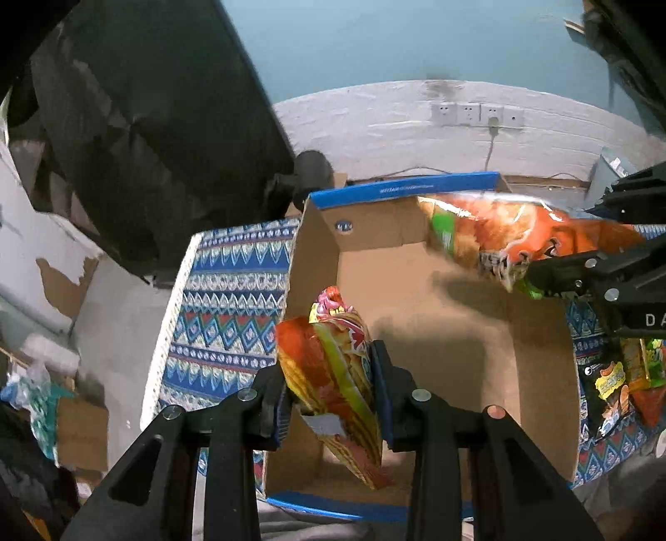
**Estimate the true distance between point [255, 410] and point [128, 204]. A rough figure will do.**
about 22 inches

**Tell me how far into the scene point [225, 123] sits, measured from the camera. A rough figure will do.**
about 19 inches

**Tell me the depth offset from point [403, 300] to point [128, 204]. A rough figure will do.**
about 4 inches

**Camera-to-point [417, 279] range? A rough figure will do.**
about 12 inches

